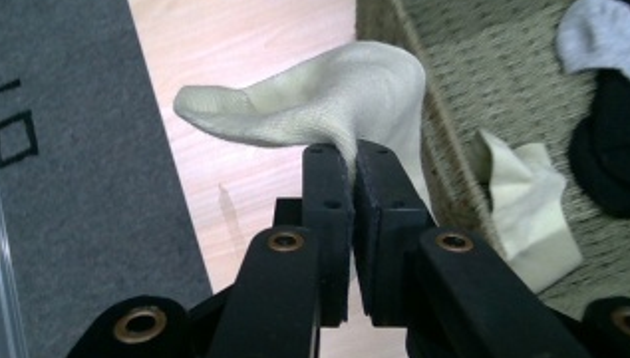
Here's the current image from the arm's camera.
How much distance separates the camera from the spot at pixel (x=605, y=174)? Approx. 320 millimeters.
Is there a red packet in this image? No.
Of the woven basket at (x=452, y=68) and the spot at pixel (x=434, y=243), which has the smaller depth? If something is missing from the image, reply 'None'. The spot at pixel (x=434, y=243).
